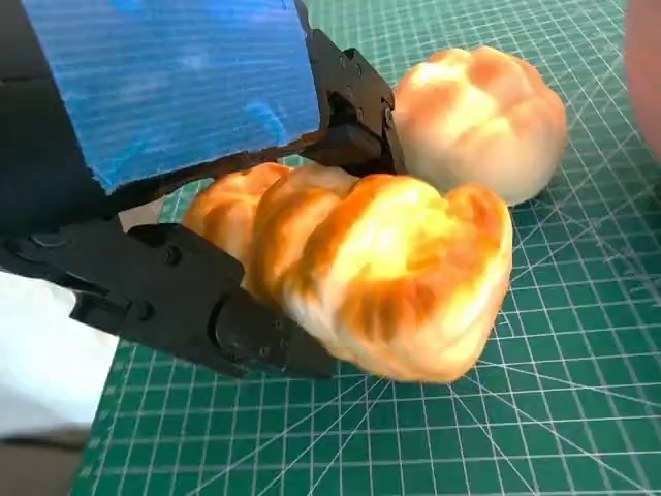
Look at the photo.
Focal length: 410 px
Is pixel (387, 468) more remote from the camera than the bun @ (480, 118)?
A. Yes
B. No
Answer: B
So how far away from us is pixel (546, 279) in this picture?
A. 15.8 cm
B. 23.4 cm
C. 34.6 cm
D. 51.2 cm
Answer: A
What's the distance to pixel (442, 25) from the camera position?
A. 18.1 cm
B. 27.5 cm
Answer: B
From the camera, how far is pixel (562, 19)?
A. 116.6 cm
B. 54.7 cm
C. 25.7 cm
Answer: C
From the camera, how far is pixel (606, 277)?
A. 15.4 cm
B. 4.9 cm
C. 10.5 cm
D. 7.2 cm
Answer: A
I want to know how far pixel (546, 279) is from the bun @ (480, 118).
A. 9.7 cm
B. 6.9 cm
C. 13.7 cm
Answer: B
